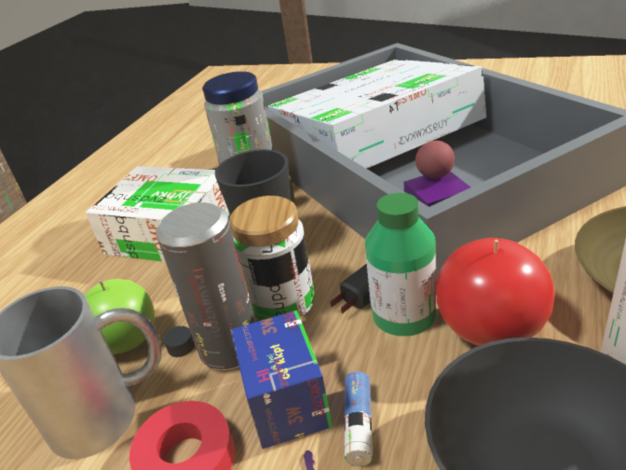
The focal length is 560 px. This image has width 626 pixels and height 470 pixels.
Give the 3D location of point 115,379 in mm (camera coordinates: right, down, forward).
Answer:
(-145, 106, 405)

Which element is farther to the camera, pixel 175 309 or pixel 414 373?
pixel 175 309

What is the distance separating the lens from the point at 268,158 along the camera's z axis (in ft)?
1.79

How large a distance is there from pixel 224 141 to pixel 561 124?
36.5cm

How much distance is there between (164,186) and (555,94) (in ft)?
1.42

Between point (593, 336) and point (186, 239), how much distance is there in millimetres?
313

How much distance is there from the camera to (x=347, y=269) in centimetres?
54.1

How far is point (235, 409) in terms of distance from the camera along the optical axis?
1.386 feet

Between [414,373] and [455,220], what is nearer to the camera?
[414,373]

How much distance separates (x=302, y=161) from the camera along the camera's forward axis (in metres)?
0.64

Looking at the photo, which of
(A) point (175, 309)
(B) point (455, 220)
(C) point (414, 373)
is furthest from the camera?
(A) point (175, 309)

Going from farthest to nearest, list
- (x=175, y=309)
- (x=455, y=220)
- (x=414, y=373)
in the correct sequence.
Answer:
1. (x=175, y=309)
2. (x=455, y=220)
3. (x=414, y=373)

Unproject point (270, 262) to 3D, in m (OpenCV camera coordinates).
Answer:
(-0.034, 0.022, 0.446)

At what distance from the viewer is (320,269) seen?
1.796ft

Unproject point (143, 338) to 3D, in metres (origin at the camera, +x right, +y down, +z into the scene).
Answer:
(-0.146, 0.090, 0.478)

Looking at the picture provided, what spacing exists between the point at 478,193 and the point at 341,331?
0.16m

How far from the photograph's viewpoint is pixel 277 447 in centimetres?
39.2

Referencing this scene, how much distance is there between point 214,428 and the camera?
0.39m

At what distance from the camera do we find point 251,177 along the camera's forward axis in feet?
1.84

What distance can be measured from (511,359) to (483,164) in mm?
320

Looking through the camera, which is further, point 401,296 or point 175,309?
point 175,309

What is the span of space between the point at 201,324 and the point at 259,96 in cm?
27.7

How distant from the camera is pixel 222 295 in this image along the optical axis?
409mm
